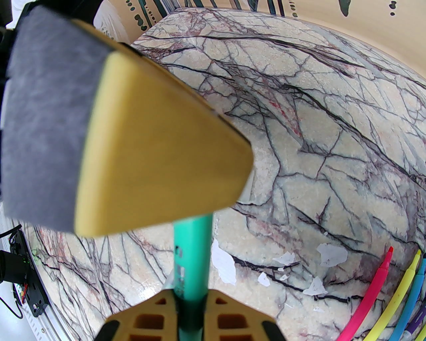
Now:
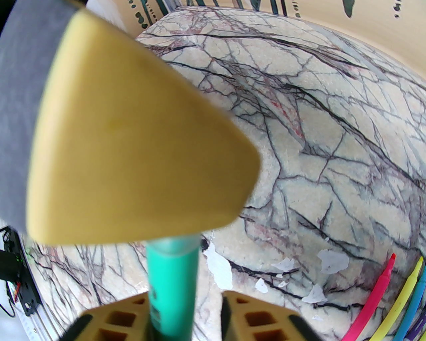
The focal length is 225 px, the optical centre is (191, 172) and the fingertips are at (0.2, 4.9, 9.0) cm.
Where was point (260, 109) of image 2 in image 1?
[259, 110]
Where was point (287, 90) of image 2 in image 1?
[285, 90]
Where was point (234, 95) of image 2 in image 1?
[234, 96]
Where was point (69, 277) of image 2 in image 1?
[77, 276]
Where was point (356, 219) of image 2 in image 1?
[354, 214]
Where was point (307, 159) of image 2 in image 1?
[305, 157]
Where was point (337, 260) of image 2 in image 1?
[336, 254]
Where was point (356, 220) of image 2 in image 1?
[353, 215]
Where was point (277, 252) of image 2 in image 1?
[278, 247]
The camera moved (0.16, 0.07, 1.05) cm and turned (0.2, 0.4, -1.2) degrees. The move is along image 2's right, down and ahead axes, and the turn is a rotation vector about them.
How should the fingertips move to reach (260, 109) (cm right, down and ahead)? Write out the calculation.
Same point in image 1: (259, 110)
Lens distortion: small
Without the rotation = (259, 110) rotated by (-0.2, -0.4, 1.2) degrees = (258, 112)
Shift in y = 112 - 109 = 3 px, too small to triangulate
Depth by eye: about 26.6 cm
Right of the camera: about 8.7 cm
Down from the camera: about -7.9 cm
From the fingertips = (right, down, depth) - fingertips = (8.7, -7.9, 26.6) - (0.2, 4.9, 9.0) = (8.5, -12.8, 17.6) cm
Between the fingers? no
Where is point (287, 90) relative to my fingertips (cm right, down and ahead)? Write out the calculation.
Same point in image 1: (285, 90)
Lens distortion: small
Without the rotation = (285, 90) rotated by (-0.2, -0.4, 1.2) degrees = (285, 93)
Shift in y = 93 - 90 = 3 px, too small to triangulate
Depth by eye: about 26.5 cm
Right of the camera: about 12.8 cm
Down from the camera: about -11.0 cm
From the fingertips = (right, down, depth) - fingertips = (12.8, -11.0, 26.5) - (0.2, 4.9, 9.0) = (12.6, -15.9, 17.5) cm
Between the fingers? no
